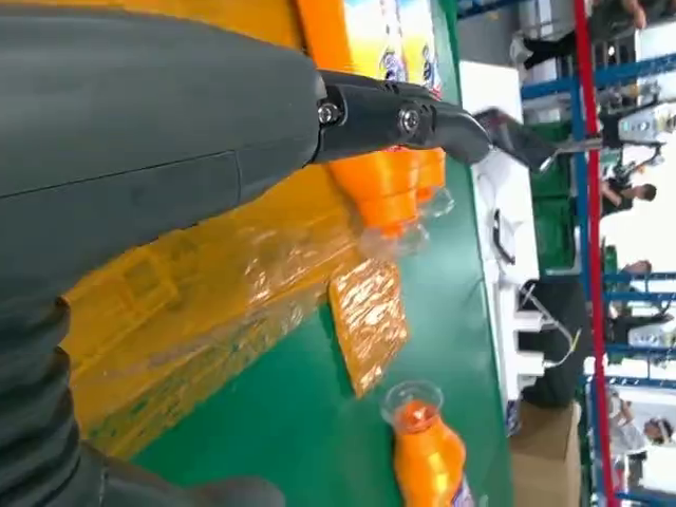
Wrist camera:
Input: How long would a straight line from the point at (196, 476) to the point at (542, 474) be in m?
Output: Close to 0.828 m.
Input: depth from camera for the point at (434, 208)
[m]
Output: Looks like 0.485 m.
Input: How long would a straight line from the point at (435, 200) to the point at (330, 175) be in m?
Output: Roughly 0.133 m.
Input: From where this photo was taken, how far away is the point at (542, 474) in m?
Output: I'd say 0.871 m.
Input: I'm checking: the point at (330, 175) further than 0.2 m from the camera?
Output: yes
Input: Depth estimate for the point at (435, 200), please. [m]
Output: Depth: 0.481 m.
